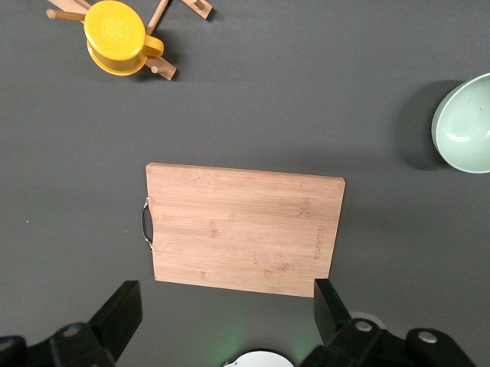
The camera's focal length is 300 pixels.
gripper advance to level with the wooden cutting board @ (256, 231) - 35 cm.
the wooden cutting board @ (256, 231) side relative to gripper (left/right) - Right.
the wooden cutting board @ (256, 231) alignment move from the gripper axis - Right 3 cm, then down 5 cm.
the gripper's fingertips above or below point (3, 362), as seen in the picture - Above.
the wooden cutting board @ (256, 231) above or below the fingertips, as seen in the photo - Above.
